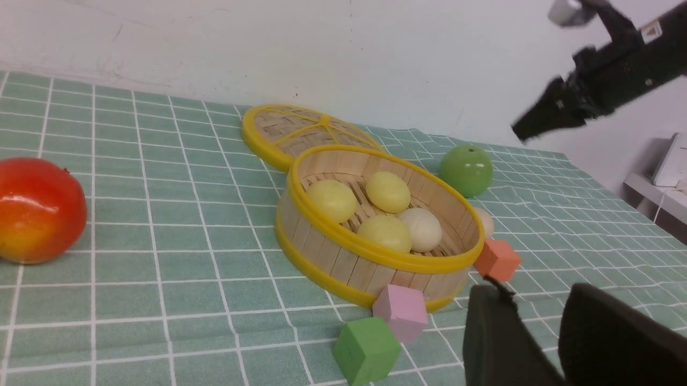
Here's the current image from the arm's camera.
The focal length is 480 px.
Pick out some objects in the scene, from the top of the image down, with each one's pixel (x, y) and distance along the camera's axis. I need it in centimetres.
- round woven steamer lid: [277, 133]; 68.4 cm
- green round fruit: [468, 169]; 71.3 cm
- yellow ball: [386, 190]; 57.3 cm
- yellow ball: [333, 198]; 48.8 cm
- red apple: [43, 210]; 34.0 cm
- white ball: [486, 219]; 63.0 cm
- white ball: [425, 230]; 51.8 cm
- yellow ball: [388, 231]; 47.3 cm
- orange block: [497, 260]; 55.5 cm
- round wooden steamer basket: [355, 269]; 44.0 cm
- pink cube: [403, 309]; 41.5 cm
- green cube: [365, 350]; 35.5 cm

